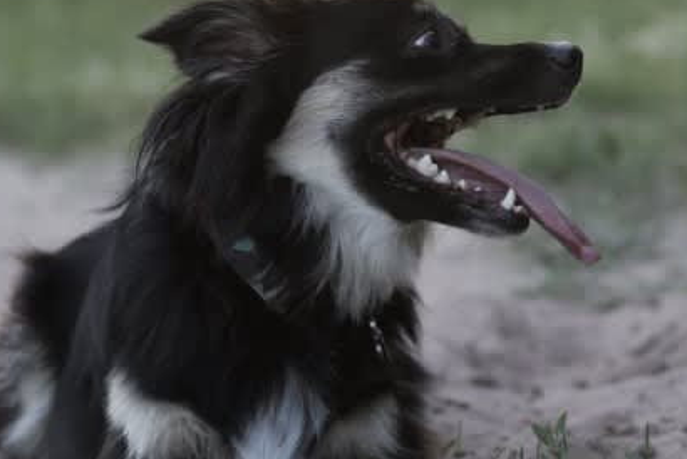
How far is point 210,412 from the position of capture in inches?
129

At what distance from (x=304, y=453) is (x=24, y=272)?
1.23 m

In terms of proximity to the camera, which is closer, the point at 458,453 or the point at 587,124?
the point at 458,453

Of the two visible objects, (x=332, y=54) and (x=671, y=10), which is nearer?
(x=332, y=54)

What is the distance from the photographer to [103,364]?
3.49 metres

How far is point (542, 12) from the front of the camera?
11.1 meters

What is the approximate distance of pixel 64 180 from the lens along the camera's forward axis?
815 centimetres

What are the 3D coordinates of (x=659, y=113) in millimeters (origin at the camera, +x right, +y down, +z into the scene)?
(1715, -632, 8171)

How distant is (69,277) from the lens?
13.4ft

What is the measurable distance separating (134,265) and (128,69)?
22.9 feet

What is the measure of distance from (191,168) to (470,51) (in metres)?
0.67

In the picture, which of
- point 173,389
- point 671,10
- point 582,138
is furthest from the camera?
point 671,10

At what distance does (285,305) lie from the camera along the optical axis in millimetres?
3309

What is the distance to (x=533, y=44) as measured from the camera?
3.37 m

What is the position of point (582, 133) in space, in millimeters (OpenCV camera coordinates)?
(1180, -476, 7451)

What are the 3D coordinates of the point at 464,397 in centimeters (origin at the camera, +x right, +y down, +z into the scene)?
(35, 49, 442)

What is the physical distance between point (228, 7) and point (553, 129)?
4439 millimetres

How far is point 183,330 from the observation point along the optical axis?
3272 mm

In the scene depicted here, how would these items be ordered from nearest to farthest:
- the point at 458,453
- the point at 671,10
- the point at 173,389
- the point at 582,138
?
the point at 173,389 → the point at 458,453 → the point at 582,138 → the point at 671,10

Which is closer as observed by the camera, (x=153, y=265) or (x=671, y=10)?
(x=153, y=265)

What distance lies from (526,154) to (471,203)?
4.23m

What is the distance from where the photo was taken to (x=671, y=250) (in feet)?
19.7

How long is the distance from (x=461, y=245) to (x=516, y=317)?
1152 millimetres
